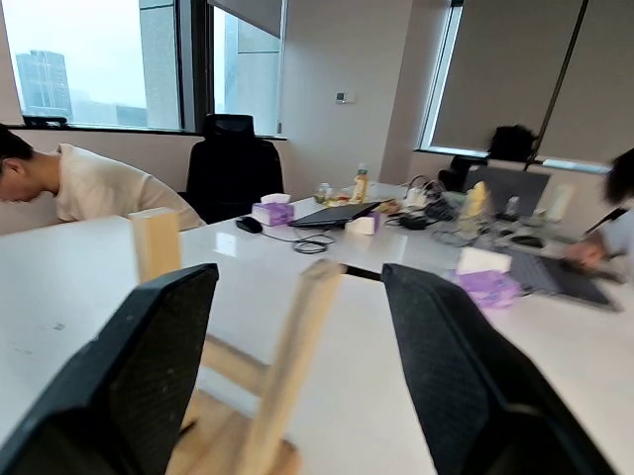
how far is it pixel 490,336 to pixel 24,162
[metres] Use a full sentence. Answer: The distance separating pixel 490,336 and pixel 24,162 is roughly 1.246 m.
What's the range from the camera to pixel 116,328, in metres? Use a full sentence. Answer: From the lens, pixel 116,328 is about 0.060 m away.
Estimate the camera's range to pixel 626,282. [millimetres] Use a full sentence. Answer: In camera coordinates, pixel 626,282 has a depth of 736 mm.
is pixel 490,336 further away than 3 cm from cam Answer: Yes.
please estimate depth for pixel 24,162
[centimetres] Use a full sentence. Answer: In camera coordinates, pixel 24,162 has a depth of 88.3 cm.
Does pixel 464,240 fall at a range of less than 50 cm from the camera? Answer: No.
